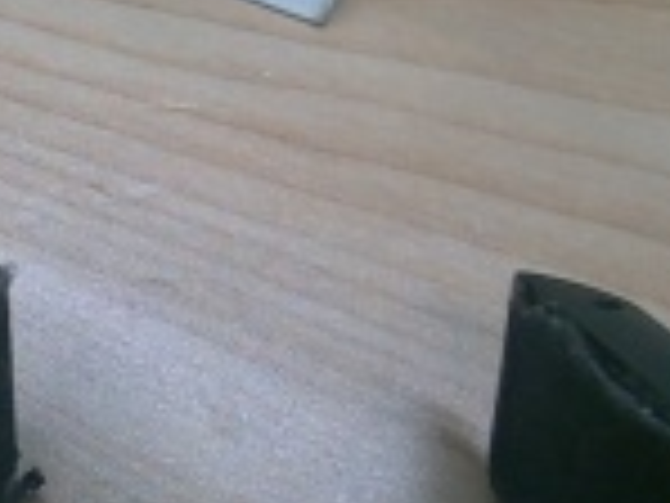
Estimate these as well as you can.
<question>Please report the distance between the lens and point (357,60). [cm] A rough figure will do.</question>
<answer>14</answer>
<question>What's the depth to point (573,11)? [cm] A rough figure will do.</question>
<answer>16</answer>
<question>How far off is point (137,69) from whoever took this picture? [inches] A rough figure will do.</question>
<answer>5</answer>
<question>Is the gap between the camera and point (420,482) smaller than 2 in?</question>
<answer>No</answer>
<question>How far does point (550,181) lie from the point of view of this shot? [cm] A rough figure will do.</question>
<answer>14</answer>
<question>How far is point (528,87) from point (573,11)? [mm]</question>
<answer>18</answer>
